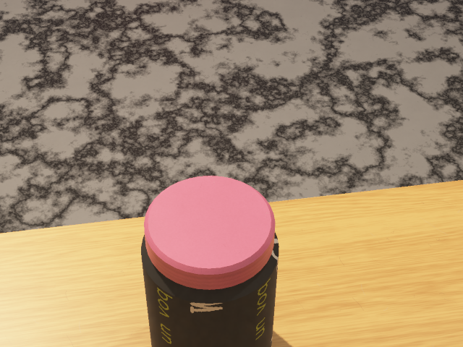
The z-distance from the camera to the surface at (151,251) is 36.9 cm.
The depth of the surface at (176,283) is 36.8 cm.
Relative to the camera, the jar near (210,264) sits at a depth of 35.9 cm.
